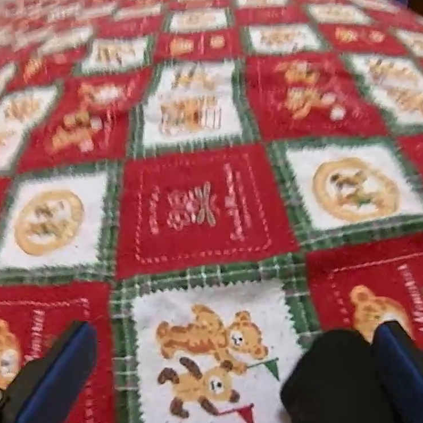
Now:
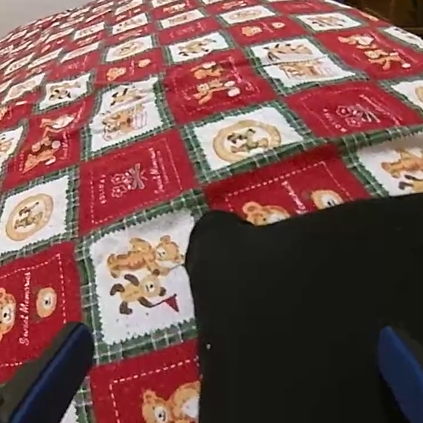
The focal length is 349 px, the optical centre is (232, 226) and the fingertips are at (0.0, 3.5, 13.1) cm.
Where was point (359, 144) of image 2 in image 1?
out of view
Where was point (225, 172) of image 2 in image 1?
[336, 238]
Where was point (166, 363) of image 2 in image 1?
out of view
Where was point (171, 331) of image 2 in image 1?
out of view
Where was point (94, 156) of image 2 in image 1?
[145, 154]
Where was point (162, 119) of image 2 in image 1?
[242, 124]
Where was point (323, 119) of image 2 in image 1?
out of view
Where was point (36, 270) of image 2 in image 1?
[50, 311]
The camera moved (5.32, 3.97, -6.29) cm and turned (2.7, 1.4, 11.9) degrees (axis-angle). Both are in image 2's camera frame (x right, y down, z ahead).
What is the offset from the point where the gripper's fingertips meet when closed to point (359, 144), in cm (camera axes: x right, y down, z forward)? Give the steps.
In image 1: out of view, so can't triangulate
Depth ≈ 22.6 cm
Right of the camera ≈ 8.8 cm
Down from the camera ≈ -5.7 cm
From the fingertips = (right, down, depth) - fingertips = (8.8, -5.7, 22.6) - (0.0, 3.5, 13.1) = (8.8, -9.2, 9.5) cm
If I closed now, would that point be between the fingertips? no
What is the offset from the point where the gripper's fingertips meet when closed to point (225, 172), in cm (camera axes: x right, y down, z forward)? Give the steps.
In image 1: (336, 238)
Lens distortion: small
Corrected for the turn = (336, 238) rotated by (-2.7, -1.4, -11.9) degrees = (329, 234)
Parallax in x = 329 - 225 = 104 px
Pixels from centre = 329 - 232 = 97 px
Depth = (focal length × move right - pixels from centre × move ahead) / parallax = (349 × 5.32 - 97 × (-6.29)) / 104 = (1856.68 - (-610.13)) / 104 = 2466.81 / 104 = 23.7 cm
Right of the camera = (x - centre x) × depth / focal length = (225 - 232) × 23.7 / 349 = -0.5 cm
Down from the camera = (y - centre y) × depth / focal length = (172 - 226) × 23.7 / 349 = -3.7 cm
From the fingertips = (right, down, depth) - fingertips = (-0.5, -3.7, 23.7) - (0.0, 3.5, 13.1) = (-0.5, -7.2, 10.6) cm
If I closed now, would that point be between the fingertips? no
